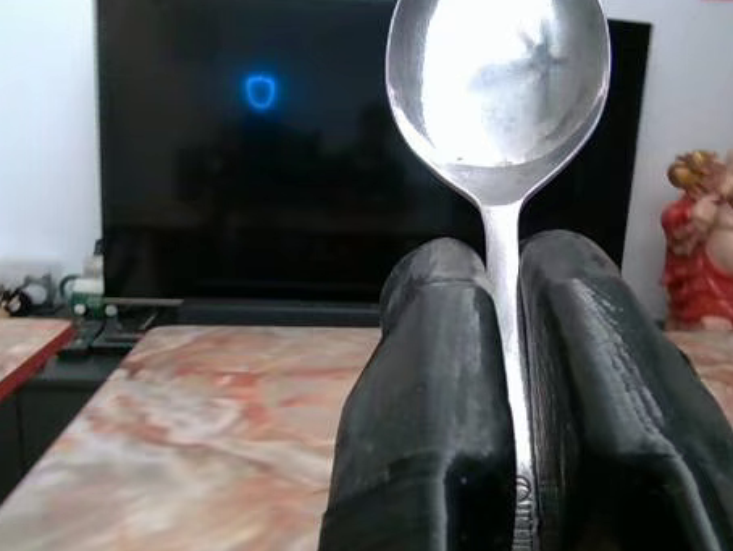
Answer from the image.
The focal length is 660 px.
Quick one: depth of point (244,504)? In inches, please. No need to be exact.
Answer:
20
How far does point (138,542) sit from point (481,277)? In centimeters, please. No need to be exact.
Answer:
44
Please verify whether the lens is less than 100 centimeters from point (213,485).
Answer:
yes
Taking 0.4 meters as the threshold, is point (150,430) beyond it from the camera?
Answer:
yes
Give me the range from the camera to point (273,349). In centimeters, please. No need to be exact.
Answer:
95
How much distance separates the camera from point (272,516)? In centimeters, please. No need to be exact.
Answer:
50
